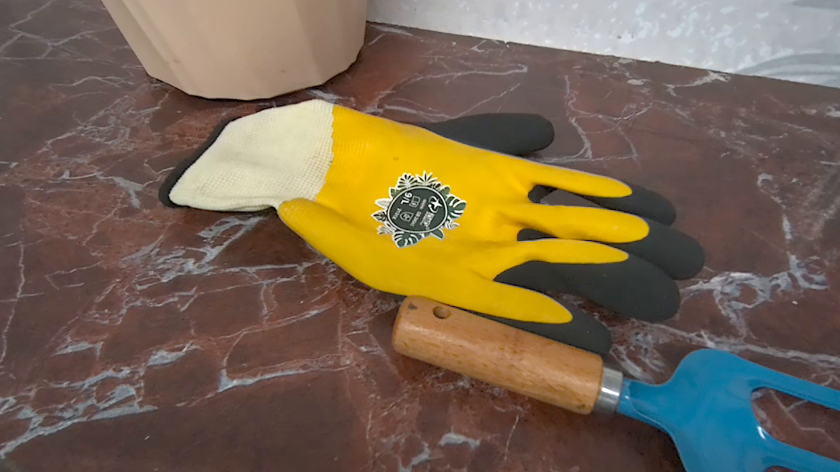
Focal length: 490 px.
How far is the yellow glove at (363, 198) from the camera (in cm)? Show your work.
Actual span: about 21.7 cm
Opposite edges: (198, 154), (637, 272)
Apparent span = sqrt((637 - 198)^2 + (272 - 154)^2) = 455 px
Distance = focal length * actual span / apparent span = 490 * 21.7 / 455 = 23.4 cm
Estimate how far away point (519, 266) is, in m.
0.210
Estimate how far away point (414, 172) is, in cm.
24.4
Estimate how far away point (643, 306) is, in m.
0.203
